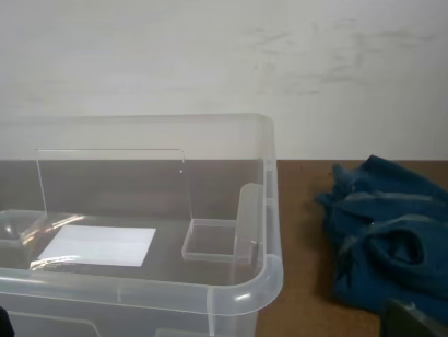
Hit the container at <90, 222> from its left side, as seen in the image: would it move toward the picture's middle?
Yes
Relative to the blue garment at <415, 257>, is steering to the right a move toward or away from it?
Toward
